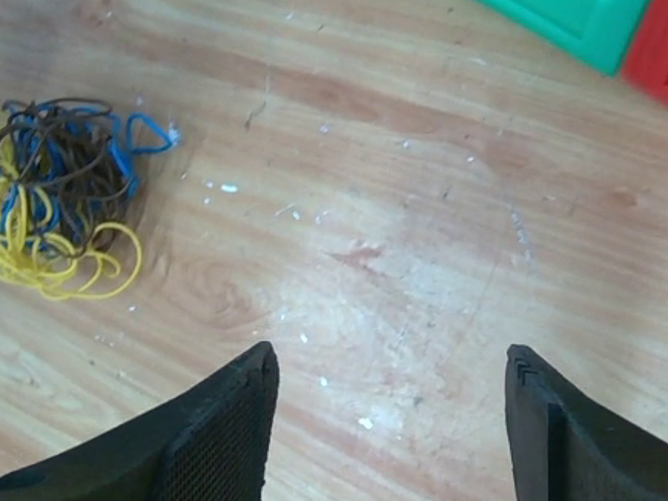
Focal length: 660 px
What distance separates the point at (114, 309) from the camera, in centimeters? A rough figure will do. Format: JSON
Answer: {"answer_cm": 34}
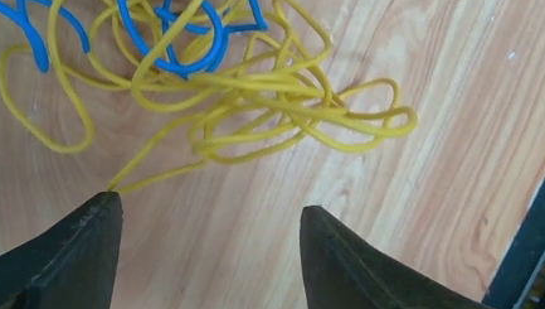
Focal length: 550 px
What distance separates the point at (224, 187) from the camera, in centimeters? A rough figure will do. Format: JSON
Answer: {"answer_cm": 20}
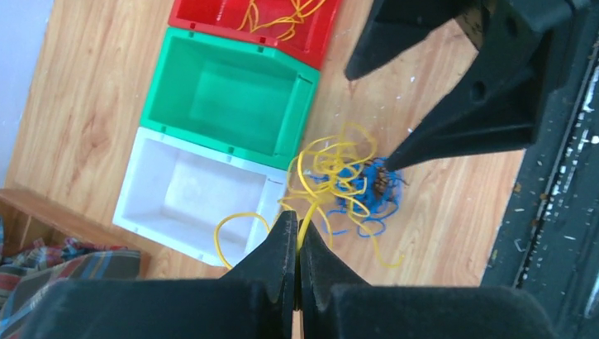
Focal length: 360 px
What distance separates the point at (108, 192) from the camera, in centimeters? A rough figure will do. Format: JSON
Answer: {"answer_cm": 52}
